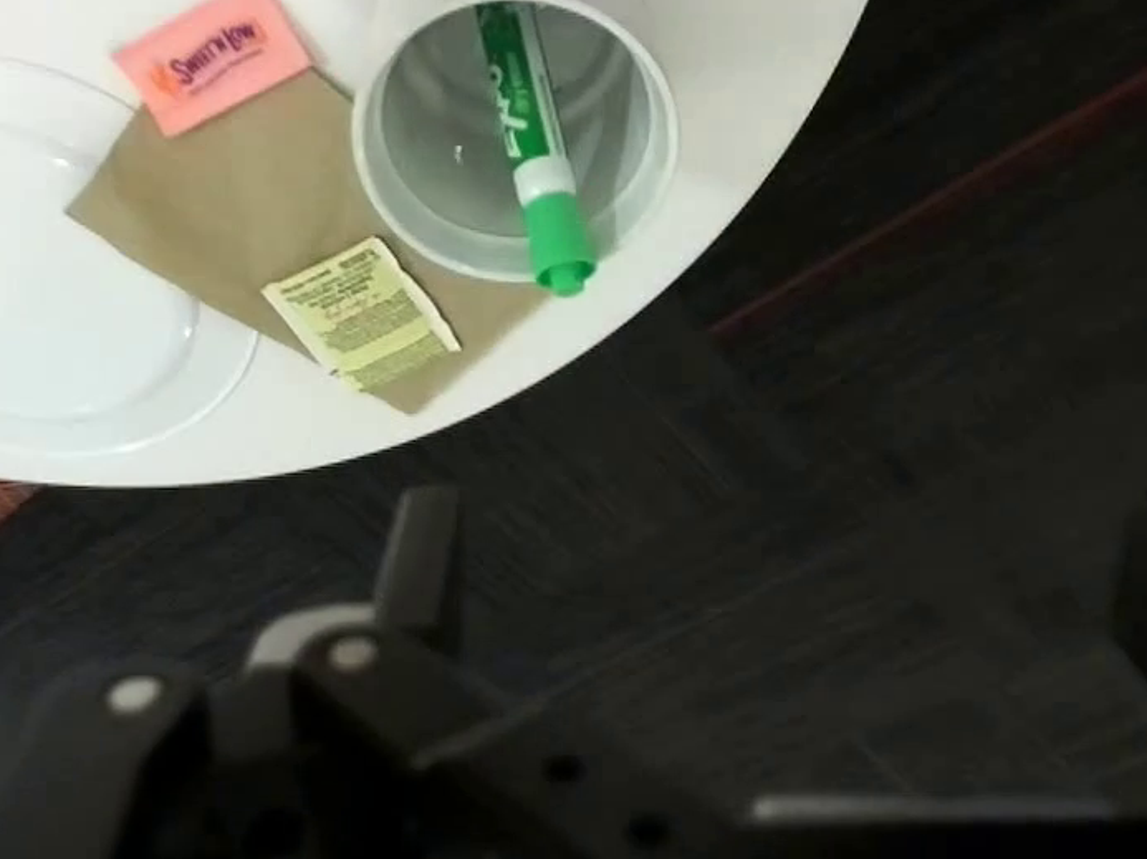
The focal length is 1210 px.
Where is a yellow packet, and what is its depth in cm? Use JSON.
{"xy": [361, 316], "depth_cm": 49.5}
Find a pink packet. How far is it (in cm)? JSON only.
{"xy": [222, 52], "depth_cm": 42.1}
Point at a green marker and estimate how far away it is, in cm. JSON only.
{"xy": [560, 245], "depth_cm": 34.1}
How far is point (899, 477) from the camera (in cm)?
157.2
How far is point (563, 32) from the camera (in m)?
0.41
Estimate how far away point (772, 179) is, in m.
1.28
